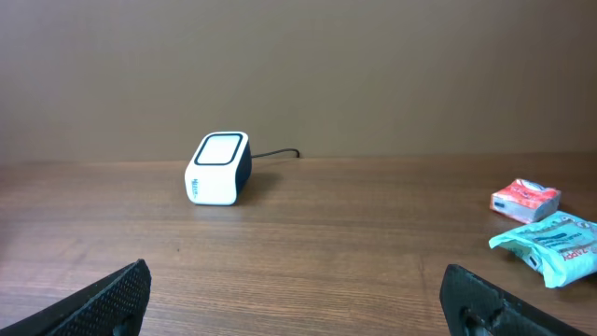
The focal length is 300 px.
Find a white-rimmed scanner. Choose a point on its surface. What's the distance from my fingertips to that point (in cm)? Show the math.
Where the fingertips would meet: pixel (295, 278), depth ~ 9.5 cm
White-rimmed scanner: pixel (218, 169), depth ~ 48.1 cm
Forward = object depth - fingertip depth = 48.1 - 9.5 = 38.6 cm
Right of the fingertips ~ -12.2 cm
Down from the fingertips ~ -3.1 cm
Straight-line distance = sqrt(forward**2 + right**2 + down**2) = sqrt(38.6**2 + (-12.2)**2 + (-3.1)**2) = 40.6 cm
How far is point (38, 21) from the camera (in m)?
0.603
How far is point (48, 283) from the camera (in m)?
0.371
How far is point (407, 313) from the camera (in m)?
0.287
